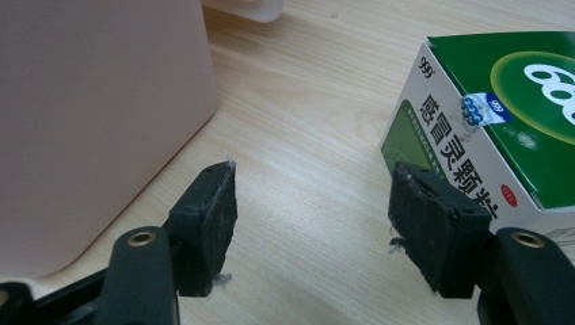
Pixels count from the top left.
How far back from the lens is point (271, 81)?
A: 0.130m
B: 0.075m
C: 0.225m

C: 0.225m

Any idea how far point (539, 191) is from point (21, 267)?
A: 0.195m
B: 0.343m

A: 0.195m

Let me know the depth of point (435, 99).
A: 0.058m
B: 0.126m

B: 0.126m

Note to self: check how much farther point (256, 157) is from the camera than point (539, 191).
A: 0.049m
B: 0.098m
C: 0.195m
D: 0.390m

B: 0.098m

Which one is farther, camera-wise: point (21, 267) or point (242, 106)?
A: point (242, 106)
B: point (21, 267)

A: point (242, 106)

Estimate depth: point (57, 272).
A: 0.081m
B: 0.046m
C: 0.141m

C: 0.141m

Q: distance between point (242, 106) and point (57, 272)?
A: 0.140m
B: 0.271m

A: 0.140m

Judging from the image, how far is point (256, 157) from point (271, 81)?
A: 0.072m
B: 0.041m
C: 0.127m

A: 0.072m

